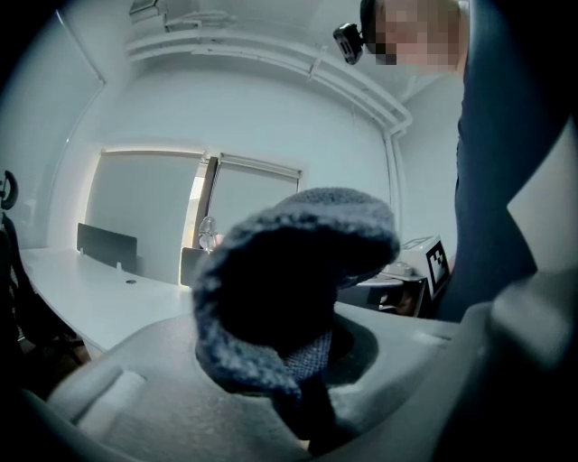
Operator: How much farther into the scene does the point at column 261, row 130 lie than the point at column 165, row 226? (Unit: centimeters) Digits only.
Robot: 17.5
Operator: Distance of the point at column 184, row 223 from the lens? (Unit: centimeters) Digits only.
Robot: 85.7
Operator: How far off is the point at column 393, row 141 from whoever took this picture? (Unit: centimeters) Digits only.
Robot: 147.3
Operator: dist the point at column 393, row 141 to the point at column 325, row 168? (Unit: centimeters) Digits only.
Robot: 142.9
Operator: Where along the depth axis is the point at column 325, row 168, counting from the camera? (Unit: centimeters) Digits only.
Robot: 114.0
